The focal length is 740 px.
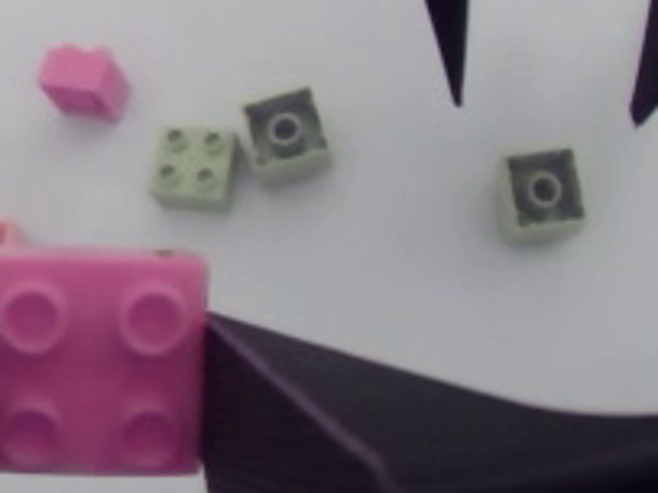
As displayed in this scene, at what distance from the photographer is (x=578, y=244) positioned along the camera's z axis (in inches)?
11.69

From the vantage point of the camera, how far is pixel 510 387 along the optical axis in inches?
11.14

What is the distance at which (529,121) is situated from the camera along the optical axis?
1.029 ft

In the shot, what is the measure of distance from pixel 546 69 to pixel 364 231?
112mm

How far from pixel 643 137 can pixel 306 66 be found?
0.522 ft

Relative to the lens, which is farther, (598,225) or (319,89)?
(319,89)

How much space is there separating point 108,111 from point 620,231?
0.764 ft

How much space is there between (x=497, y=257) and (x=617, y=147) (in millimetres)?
75

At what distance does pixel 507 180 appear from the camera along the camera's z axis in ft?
0.931

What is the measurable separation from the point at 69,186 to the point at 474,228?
7.07 inches

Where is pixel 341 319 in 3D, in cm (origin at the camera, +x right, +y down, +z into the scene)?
(0.6, 2.9, 29.4)

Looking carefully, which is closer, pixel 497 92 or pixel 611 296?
pixel 611 296

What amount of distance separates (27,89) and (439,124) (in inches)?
7.83

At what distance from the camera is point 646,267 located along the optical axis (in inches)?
11.51

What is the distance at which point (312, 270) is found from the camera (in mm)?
301

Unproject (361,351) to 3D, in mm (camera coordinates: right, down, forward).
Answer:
(14, 41, 290)

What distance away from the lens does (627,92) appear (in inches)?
12.39

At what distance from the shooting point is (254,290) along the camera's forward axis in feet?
0.982

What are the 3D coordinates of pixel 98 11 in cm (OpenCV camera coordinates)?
(-11.4, -11.9, 34.4)

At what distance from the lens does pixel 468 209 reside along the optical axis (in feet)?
0.999

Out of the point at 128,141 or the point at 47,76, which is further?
the point at 128,141
